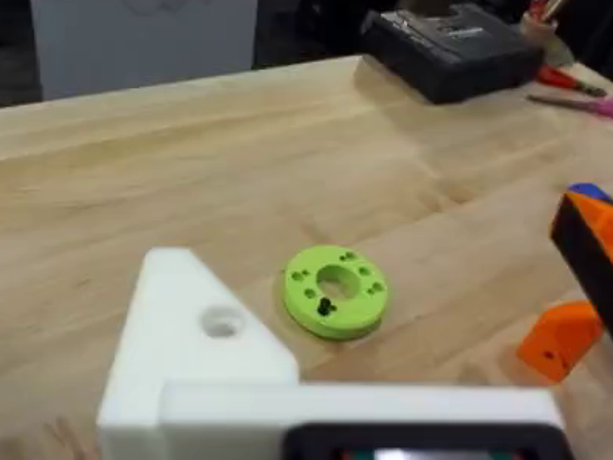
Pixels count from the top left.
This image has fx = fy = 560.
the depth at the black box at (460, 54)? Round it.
Roughly 77 cm.
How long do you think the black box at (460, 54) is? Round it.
Somewhere around 24 cm.
